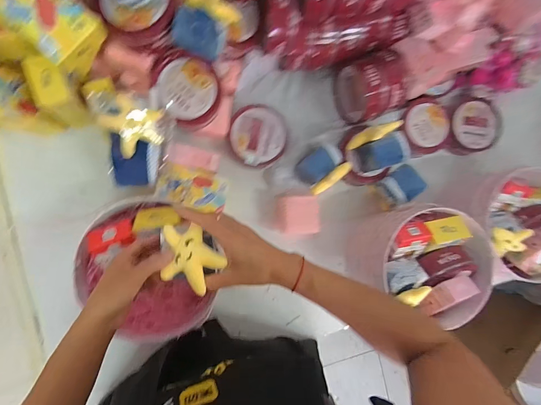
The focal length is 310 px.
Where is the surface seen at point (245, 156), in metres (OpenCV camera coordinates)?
(-0.051, -0.089, 0.606)

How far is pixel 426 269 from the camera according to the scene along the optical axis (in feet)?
1.932

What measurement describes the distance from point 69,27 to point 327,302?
474 millimetres

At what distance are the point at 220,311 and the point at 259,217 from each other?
0.694 feet

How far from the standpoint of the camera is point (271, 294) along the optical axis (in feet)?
2.086

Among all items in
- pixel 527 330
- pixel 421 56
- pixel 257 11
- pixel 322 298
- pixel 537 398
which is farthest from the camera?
pixel 537 398

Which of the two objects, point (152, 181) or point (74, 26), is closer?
point (74, 26)

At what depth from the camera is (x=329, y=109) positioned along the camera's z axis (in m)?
0.697

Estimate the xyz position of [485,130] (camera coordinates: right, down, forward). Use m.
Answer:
(0.492, -0.162, 0.755)

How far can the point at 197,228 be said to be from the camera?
1.290ft

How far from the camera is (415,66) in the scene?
66.3 cm

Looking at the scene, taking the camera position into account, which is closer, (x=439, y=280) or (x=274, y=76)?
(x=439, y=280)

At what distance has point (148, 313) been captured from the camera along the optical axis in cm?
49.3

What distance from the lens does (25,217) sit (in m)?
0.548

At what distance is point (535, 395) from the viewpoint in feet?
3.663

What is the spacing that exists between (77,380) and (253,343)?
306mm

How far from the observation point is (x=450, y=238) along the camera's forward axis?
0.584 meters

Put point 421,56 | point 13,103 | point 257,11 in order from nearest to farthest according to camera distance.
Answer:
point 13,103 → point 257,11 → point 421,56

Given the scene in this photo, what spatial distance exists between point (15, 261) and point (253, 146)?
0.504 m

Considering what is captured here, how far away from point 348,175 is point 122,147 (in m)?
0.435

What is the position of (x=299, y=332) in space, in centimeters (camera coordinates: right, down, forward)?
(6.2, 28.6, 65.5)

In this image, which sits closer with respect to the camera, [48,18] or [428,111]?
[48,18]

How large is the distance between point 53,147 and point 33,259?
21.9 centimetres
